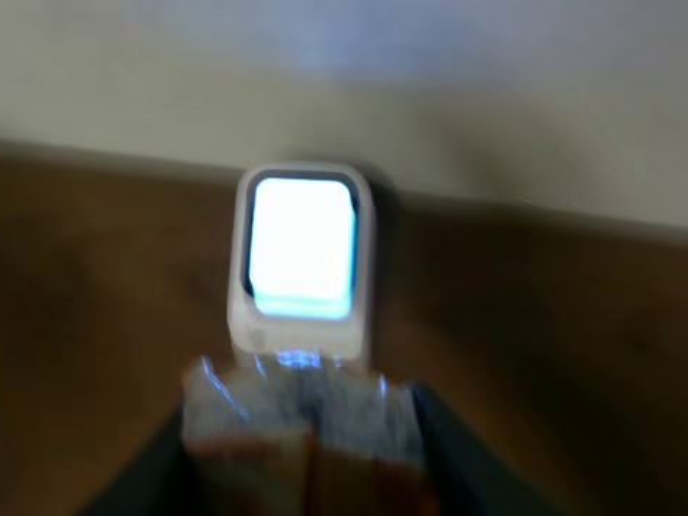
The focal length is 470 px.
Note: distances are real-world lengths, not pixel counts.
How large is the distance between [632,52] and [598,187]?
0.123 metres

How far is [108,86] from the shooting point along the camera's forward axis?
13.12 inches

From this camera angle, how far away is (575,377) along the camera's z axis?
34.0cm

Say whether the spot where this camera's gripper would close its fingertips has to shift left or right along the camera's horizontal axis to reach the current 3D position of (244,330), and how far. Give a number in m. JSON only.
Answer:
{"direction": "left", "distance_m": 0.055}

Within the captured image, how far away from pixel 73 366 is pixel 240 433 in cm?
32.7

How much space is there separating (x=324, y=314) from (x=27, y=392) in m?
0.235

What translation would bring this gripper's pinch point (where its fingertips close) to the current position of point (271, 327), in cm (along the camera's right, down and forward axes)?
(-3.6, 0.9, 19.4)

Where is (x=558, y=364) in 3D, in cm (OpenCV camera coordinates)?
(15.0, 7.5, 34.3)

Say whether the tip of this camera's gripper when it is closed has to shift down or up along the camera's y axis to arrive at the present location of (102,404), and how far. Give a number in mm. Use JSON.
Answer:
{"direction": "down", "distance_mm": 72}

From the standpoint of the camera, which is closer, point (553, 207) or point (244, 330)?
point (244, 330)

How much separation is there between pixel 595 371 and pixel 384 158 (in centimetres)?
21.4

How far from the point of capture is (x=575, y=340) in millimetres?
350

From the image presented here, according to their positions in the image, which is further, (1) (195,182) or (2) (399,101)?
(1) (195,182)

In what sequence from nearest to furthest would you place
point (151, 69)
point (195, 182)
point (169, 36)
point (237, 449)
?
point (237, 449)
point (169, 36)
point (151, 69)
point (195, 182)

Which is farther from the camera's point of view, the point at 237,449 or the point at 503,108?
the point at 503,108

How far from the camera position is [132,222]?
38.2cm

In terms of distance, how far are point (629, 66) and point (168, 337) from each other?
0.339 metres

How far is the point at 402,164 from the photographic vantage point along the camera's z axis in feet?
1.205

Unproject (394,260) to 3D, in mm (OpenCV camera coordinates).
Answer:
(39, 2, 374)

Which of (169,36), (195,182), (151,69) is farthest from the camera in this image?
(195,182)

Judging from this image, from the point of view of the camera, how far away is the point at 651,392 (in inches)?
13.27

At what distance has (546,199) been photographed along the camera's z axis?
382 mm

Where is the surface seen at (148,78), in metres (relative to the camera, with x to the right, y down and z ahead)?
(-0.141, -0.129, 0.320)

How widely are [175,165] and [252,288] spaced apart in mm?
184

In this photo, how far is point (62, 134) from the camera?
0.400m

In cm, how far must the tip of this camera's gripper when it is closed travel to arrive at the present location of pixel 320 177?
22.1

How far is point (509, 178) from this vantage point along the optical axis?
365 millimetres
